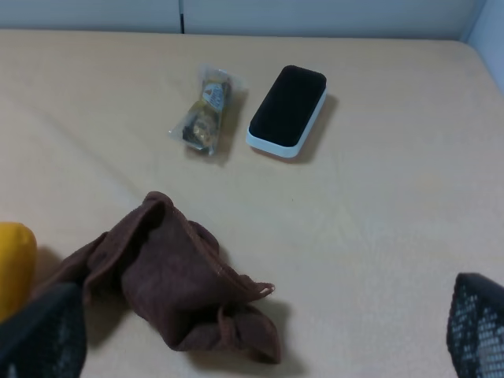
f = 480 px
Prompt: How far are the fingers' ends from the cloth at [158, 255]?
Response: 25.7 centimetres from the fingertips.

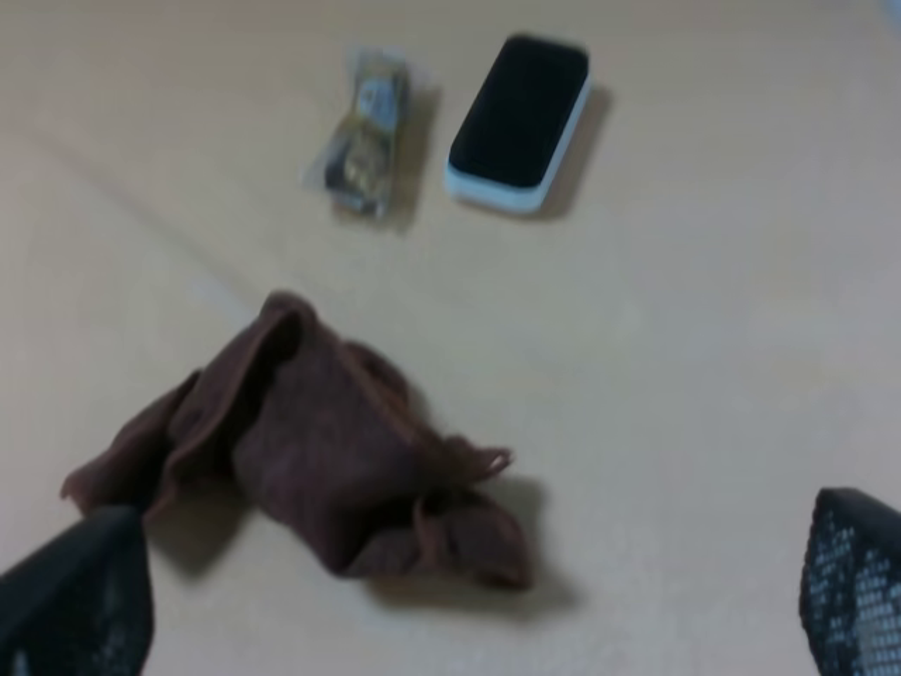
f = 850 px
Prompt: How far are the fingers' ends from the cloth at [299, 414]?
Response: 23.9 centimetres from the fingertips.

